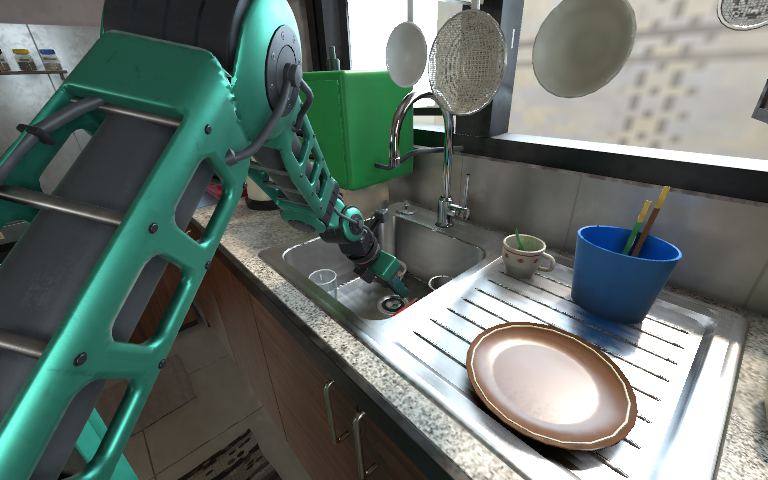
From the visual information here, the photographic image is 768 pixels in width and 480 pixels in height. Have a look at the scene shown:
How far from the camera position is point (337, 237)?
0.600 m

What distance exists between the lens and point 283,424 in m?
1.147

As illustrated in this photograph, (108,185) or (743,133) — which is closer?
(108,185)

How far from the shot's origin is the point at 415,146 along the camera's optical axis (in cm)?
105.4

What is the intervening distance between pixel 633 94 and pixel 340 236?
6212mm

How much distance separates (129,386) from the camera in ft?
0.603

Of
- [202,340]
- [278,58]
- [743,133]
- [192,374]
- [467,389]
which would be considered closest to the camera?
[278,58]

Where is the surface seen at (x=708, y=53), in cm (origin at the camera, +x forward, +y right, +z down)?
(430.8, 417.5, -239.9)

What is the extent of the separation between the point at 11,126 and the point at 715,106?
6.850m

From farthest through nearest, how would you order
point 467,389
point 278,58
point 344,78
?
point 344,78 → point 467,389 → point 278,58

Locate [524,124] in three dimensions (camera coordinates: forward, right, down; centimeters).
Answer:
(634.2, 266.1, -218.7)

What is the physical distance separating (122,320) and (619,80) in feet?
21.691

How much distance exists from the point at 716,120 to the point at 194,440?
6486 mm

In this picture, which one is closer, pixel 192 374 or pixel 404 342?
pixel 404 342

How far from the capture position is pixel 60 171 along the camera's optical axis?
1716 mm

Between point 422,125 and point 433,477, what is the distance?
3.206 ft

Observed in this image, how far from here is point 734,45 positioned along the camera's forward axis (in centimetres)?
412.7

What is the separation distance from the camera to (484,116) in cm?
86.4

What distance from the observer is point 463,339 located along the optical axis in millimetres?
548

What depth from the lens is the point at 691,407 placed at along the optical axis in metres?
0.422

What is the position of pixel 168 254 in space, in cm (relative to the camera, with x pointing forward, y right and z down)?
(18.1, -11.7, 0.8)

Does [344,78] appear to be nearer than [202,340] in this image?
Yes

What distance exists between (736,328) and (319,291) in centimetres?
71.3
